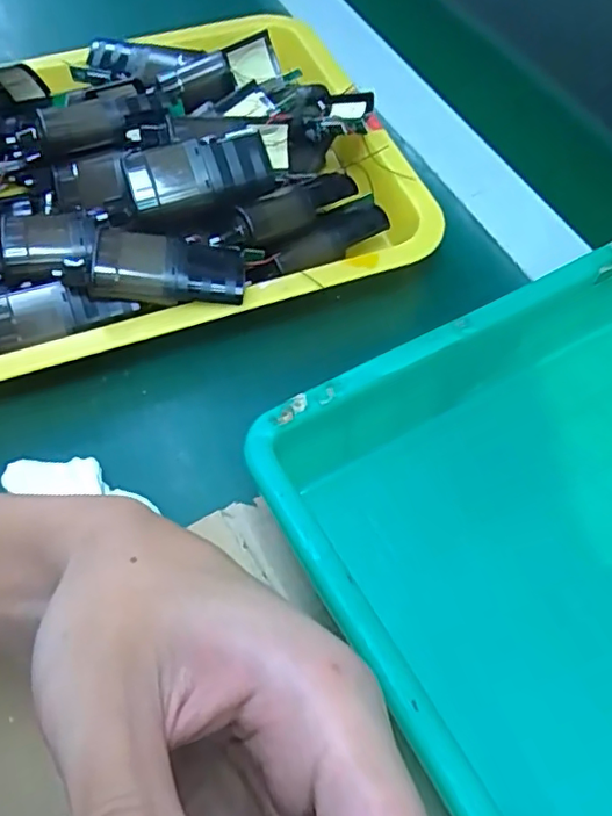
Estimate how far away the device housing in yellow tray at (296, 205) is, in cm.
37.5
